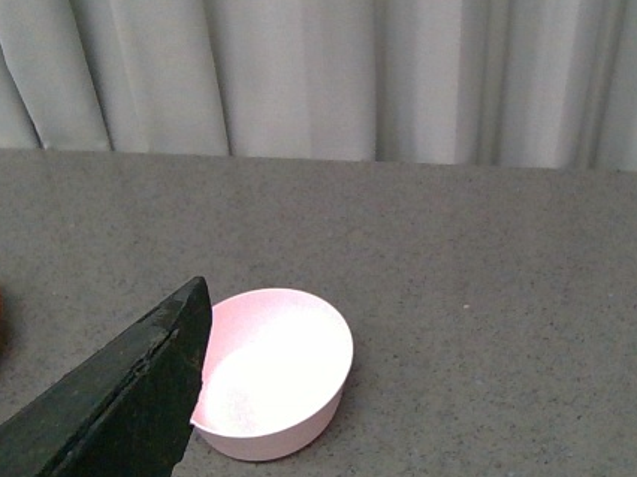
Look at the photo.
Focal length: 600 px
* **the bowl at (275, 370) lateral side vs the fingertips:** left
* **fingertip approach offset of the bowl at (275, 370):** 9.0 in
* **hand-cam up/down offset from the gripper axis to the bowl at (275, 370):** 11.4 in down
